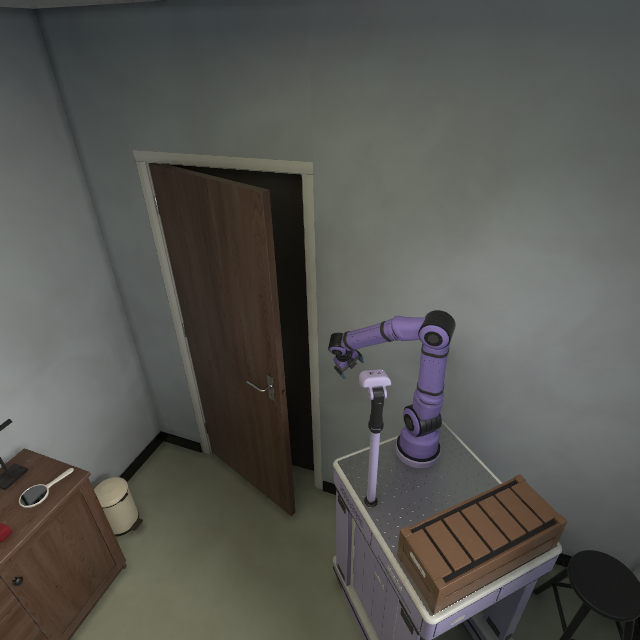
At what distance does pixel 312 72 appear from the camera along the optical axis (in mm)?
1603

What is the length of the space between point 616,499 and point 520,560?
96.0cm

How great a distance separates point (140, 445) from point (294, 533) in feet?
4.005

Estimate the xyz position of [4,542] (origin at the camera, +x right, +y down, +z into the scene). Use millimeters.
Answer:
(-1255, 885, 1758)

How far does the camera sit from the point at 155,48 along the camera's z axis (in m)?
1.767

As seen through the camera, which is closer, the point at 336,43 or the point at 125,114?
the point at 336,43

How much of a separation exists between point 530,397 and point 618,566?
2.800 feet

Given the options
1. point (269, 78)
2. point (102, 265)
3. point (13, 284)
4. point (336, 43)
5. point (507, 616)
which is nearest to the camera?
point (336, 43)

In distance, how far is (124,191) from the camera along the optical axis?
2.196 meters

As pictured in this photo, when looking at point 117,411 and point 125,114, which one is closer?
point 125,114

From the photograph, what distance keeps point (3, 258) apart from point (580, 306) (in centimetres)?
239.8

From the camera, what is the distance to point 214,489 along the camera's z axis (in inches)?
113.54

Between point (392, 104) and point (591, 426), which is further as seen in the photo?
point (591, 426)

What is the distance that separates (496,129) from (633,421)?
52.53 inches

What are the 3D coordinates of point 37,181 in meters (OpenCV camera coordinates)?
(-1.287, -0.631, 2.014)

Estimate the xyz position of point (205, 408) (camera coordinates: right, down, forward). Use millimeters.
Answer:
(-745, 576, 2876)

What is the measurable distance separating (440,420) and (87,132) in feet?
6.783

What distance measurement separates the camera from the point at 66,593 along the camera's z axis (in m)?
2.062

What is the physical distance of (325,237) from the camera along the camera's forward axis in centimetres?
192.6

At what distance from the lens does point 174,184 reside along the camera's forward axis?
6.583ft

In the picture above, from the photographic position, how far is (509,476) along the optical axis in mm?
2244

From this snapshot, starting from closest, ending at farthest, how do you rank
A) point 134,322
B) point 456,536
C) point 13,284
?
point 456,536
point 13,284
point 134,322

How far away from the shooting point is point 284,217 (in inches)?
81.91
